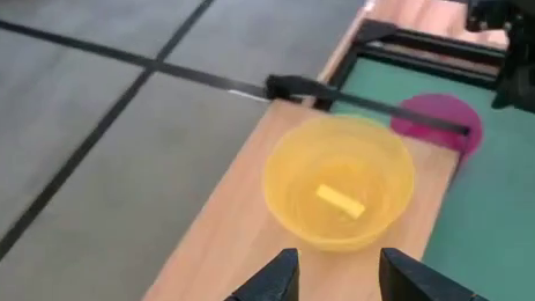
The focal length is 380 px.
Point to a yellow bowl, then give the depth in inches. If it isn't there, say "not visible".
[336, 233], 12.4 inches
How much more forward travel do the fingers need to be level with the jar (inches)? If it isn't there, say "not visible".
not visible
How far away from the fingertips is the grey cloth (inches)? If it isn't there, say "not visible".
not visible
